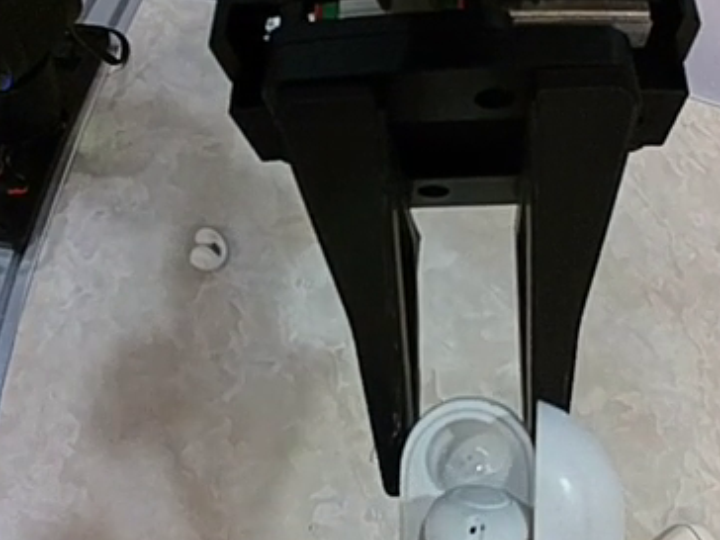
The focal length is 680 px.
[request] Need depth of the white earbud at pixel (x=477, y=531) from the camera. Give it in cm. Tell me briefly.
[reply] The camera is separated from the white earbud at pixel (x=477, y=531) by 8.9 centimeters.
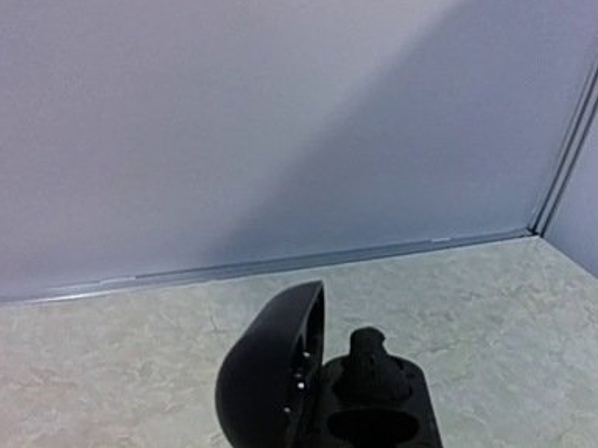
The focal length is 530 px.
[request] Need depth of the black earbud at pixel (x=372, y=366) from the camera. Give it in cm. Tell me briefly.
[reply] The camera is separated from the black earbud at pixel (x=372, y=366) by 10.2 centimeters.
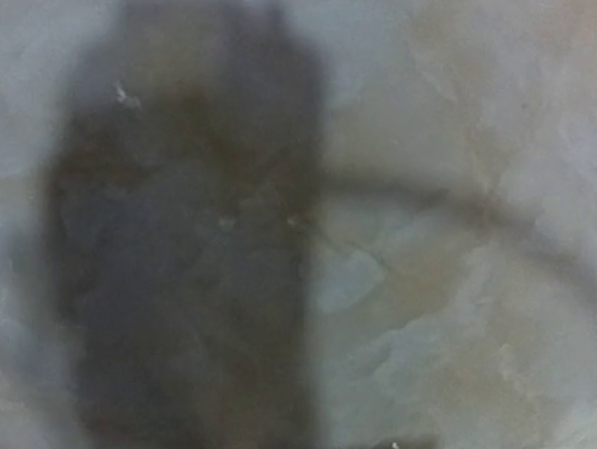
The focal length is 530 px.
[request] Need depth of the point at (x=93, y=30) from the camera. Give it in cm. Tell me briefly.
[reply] The camera is separated from the point at (x=93, y=30) by 6.7 centimeters.
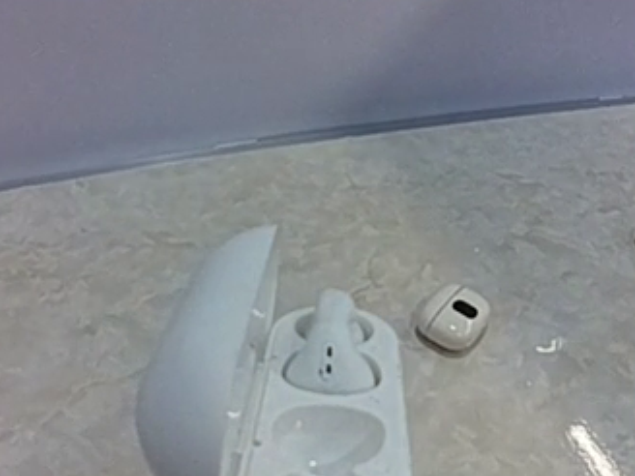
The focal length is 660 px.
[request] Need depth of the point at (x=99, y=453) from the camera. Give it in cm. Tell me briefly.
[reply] The camera is separated from the point at (x=99, y=453) by 37.6 centimeters.
